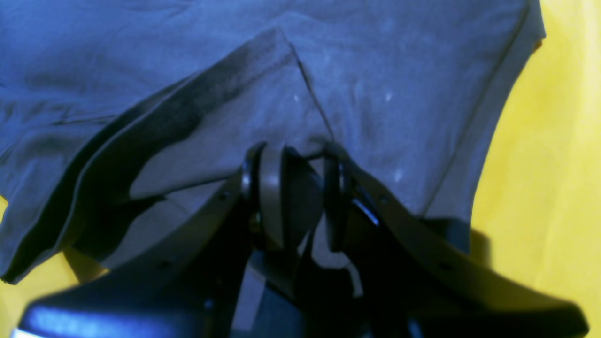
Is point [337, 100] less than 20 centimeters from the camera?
yes
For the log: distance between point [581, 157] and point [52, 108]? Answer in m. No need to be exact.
Roughly 0.25 meters in a straight line.
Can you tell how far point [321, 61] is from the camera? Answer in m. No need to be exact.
0.12 meters, roughly.
